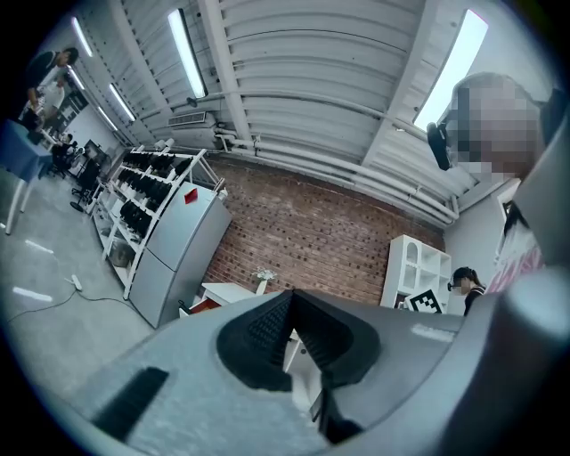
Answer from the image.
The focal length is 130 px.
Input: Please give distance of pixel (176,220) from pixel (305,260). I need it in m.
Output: 1.48 m
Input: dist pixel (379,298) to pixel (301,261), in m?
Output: 1.11 m
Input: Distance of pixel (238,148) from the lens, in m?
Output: 2.00 m
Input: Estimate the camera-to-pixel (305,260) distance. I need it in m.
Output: 1.58 m
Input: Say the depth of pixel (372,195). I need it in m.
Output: 1.85 m
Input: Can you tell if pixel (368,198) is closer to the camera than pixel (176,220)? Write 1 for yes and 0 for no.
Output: 0
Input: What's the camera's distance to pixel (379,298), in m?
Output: 1.37 m
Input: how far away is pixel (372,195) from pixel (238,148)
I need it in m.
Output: 2.29 m
